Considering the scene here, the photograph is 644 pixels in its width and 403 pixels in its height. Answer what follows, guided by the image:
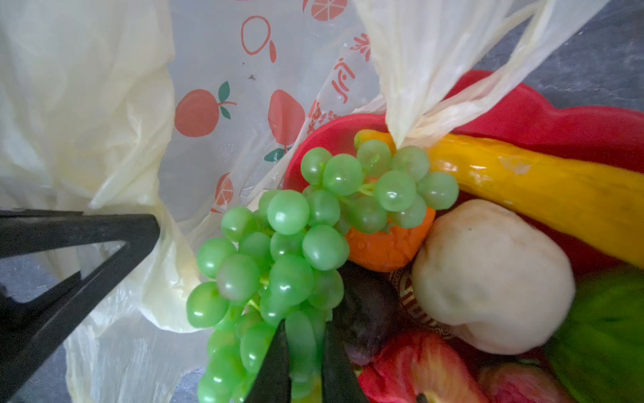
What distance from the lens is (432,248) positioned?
128mm

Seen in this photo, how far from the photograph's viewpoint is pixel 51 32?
0.239 ft

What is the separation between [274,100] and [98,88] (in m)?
0.157

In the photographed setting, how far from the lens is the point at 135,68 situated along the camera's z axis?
3.49 inches

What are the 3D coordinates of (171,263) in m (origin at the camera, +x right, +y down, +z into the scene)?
(-0.071, 0.030, 0.116)

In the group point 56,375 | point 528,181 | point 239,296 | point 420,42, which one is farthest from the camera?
point 56,375

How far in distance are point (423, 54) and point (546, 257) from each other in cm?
10.8

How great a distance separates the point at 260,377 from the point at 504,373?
0.146 meters

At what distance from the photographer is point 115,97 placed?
8.9cm

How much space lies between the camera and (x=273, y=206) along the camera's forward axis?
9.7 cm

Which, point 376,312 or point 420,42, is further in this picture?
point 376,312

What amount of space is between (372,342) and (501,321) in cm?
6.3

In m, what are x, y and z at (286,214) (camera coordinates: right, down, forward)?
(-0.009, 0.005, 0.094)

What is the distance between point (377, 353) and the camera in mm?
134

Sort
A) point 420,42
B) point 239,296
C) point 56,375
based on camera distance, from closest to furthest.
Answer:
point 420,42 → point 239,296 → point 56,375

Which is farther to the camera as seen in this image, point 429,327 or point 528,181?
point 429,327

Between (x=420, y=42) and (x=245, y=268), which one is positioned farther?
(x=245, y=268)

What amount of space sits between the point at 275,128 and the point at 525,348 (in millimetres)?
222

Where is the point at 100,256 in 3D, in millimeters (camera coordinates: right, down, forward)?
(-88, 22, 95)

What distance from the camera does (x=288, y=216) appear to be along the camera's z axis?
0.094m

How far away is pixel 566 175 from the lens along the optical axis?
4.21 inches

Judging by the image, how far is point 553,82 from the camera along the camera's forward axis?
0.537 feet

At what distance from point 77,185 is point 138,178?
21 mm
